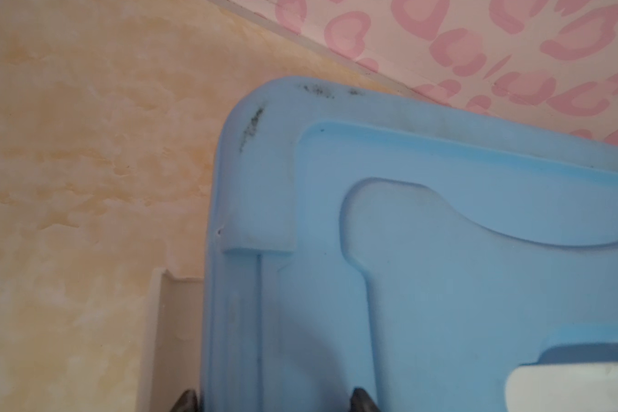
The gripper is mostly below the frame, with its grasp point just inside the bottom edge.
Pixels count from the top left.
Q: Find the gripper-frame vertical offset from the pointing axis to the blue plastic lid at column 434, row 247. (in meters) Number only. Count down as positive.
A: -0.024
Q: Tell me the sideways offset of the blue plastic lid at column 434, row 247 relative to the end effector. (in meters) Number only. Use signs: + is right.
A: 0.069
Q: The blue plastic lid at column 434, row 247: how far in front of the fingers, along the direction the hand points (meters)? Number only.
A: 0.049
